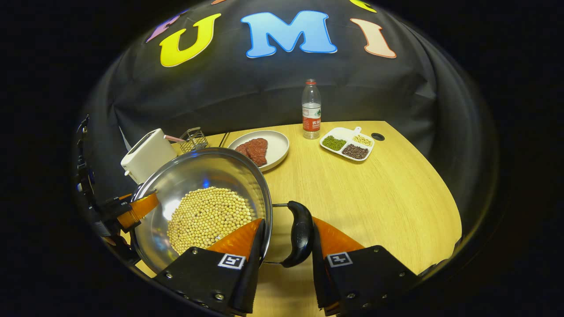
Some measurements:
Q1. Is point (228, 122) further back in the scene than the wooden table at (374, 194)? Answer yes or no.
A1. yes

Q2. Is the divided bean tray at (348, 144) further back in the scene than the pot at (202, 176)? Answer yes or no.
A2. yes

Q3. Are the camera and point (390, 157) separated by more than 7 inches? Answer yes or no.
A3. yes

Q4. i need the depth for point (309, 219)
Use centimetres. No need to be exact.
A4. 12

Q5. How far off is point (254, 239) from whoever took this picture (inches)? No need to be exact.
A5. 4

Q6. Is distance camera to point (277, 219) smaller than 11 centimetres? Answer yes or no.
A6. no

